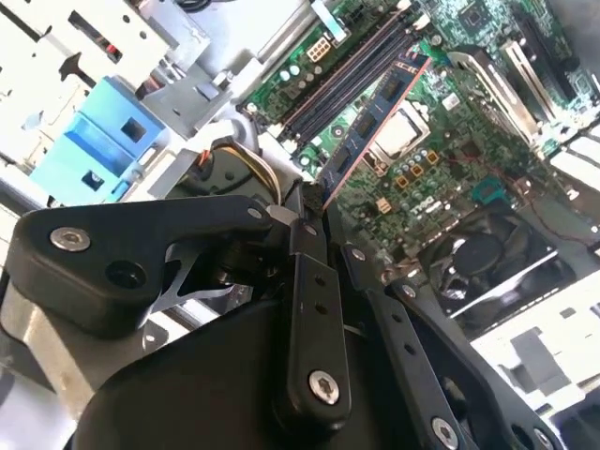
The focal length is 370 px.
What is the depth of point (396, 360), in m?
0.076
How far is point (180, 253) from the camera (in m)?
0.090
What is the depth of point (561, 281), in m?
0.260
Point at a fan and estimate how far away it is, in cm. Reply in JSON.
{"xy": [480, 262], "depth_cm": 30.3}
